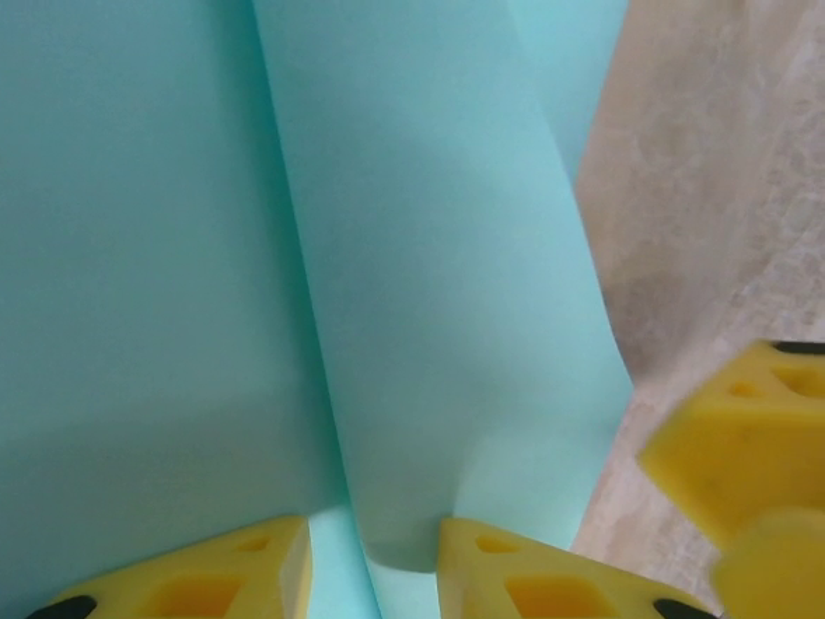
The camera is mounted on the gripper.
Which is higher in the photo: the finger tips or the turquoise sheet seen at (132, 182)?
The turquoise sheet seen at (132, 182)
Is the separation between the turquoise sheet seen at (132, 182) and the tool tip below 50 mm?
No
